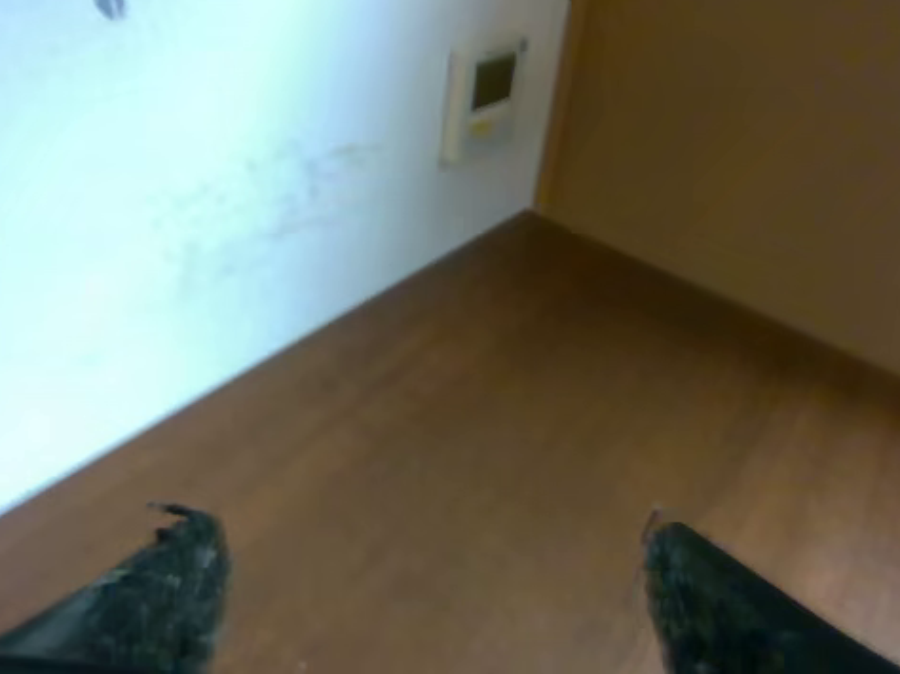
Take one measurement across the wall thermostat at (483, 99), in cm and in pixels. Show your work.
Physical span ≈ 12.3 cm
Edge pixels: (477, 156), (489, 46)
Span in the image = √((489 - 477)² + (156 - 46)²) = 111 px
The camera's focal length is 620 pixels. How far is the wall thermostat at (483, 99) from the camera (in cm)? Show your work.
Depth = focal length × physical span / span in the image = 620 × 12.3 / 111 = 68.7 cm
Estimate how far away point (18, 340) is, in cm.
41.0
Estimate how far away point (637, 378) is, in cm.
65.4
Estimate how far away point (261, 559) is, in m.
0.453
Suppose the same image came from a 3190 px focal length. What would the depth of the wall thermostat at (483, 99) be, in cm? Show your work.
Depth = focal length × physical span / span in the image = 3190 × 12.3 / 111 = 353.5 cm
